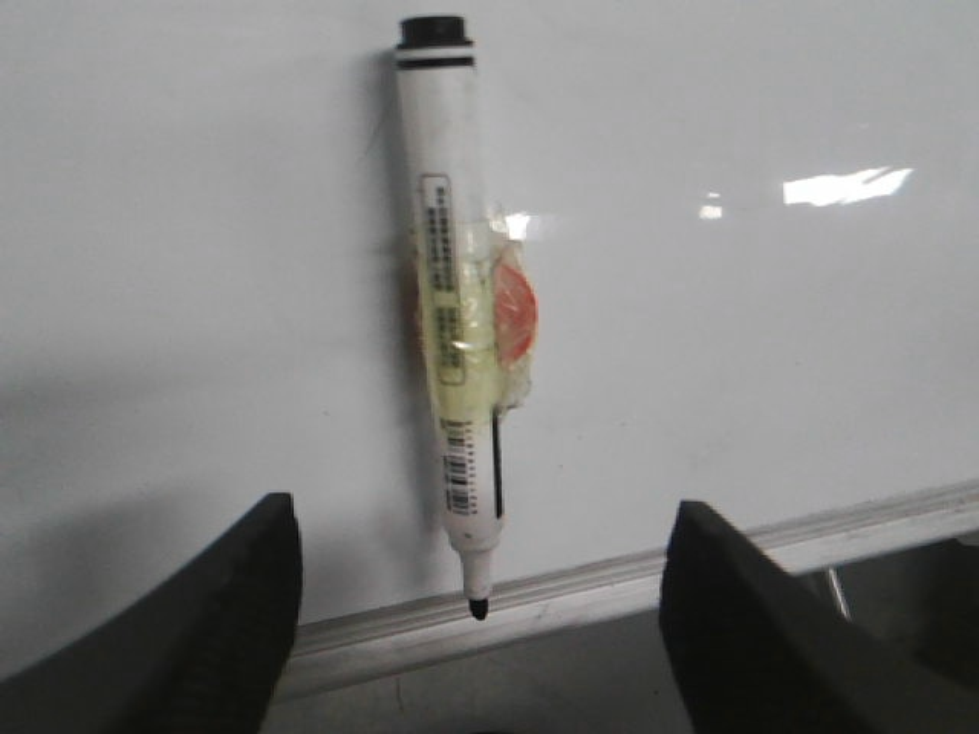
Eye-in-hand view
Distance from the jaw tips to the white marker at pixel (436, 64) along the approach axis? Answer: I'd say 5.3 cm.
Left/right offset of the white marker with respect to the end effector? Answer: Should be 0.9 cm to the left.
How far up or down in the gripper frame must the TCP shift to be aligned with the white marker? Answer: The white marker is 7.0 cm up.
